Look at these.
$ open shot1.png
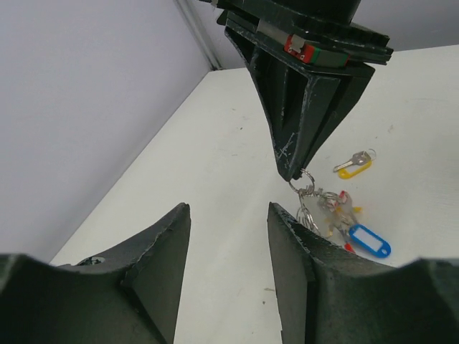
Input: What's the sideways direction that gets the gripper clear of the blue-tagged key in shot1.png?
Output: left
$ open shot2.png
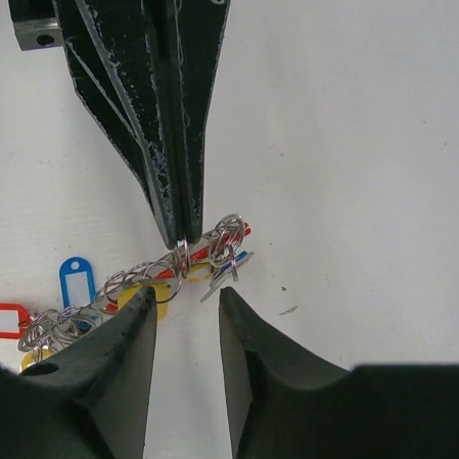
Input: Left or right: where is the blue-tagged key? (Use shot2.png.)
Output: left
